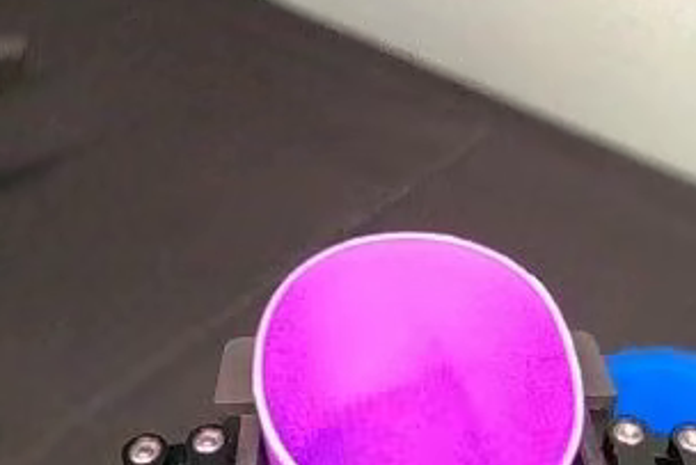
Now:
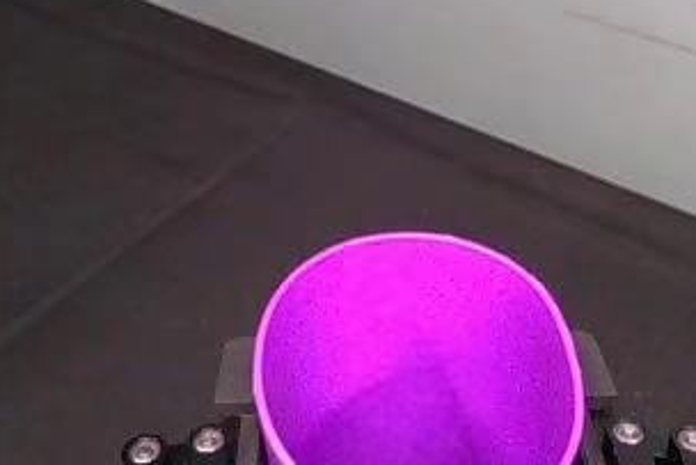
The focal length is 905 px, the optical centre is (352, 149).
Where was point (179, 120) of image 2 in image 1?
[373, 133]
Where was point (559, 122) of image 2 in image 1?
out of view
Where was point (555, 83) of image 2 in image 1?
out of view
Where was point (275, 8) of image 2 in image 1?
[424, 39]
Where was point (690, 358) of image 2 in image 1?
out of view
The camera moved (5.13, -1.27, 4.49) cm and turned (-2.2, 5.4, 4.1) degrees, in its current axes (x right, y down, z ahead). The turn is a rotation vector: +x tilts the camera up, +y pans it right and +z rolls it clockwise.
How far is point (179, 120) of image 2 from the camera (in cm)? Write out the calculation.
In image 1: (373, 133)
Lens distortion: small
Corrected for the turn = (373, 133) rotated by (2.2, -5.4, -4.1) degrees = (285, 100)
Shift in x = 285 - 179 = 106 px
Pixels from centre = 285 - 352 = -67 px
Depth = (focal length * move right - pixels from centre * move ahead) / shift = (905 * 5.13 - (-67) * 4.49) / 106 = (4642.65 - (-300.83)) / 106 = 4943.48 / 106 = 46.6 cm
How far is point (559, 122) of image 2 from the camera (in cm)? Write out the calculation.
In image 1: out of view, so can't triangulate
Depth by eye: about 74.5 cm
